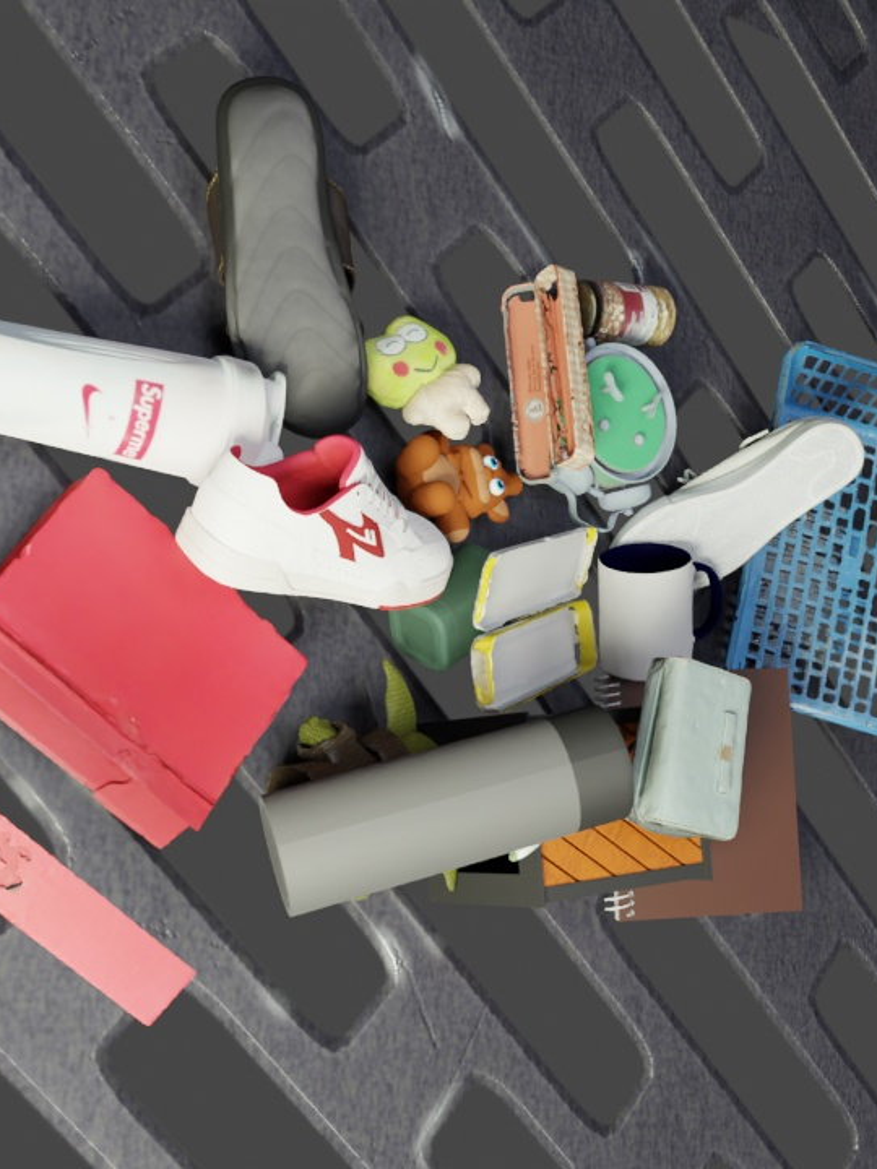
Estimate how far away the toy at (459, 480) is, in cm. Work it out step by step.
Opposite edges: (411, 438), (506, 521)
Physical span parallel to the image plane ≈ 10.2 cm
Span in pixels = √((506 − 411)² + (521 − 438)²) = 126 px
Focal length ≈ 1490 px
Distance = focal length × physical span ÷ span in pixels = 1490 × 10.2 ÷ 126 = 120.6 cm
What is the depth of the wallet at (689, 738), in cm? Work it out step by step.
Opposite edges: (693, 659), (676, 836)
Physical span parallel to the image plane ≈ 13.3 cm
Span in pixels = √((693 − 676)² + (836 − 659)²) = 178 px
Distance = focal length × physical span ÷ span in pixels = 1490 × 13.3 ÷ 178 = 111.3 cm
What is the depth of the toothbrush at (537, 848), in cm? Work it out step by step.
Opposite edges: (629, 735), (515, 863)
Physical span parallel to the image plane ≈ 12.5 cm
Span in pixels = √((629 − 515)² + (863 − 735)²) = 171 px
Distance = focal length × physical span ÷ span in pixels = 1490 × 12.5 ÷ 171 = 108.9 cm
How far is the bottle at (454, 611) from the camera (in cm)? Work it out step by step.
Opposite edges: (393, 646), (493, 554)
Physical span parallel to the image plane ≈ 10.8 cm
Span in pixels = √((493 − 393)² + (646 − 554)²) = 136 px
Distance = focal length × physical span ÷ span in pixels = 1490 × 10.8 ÷ 136 = 118.3 cm
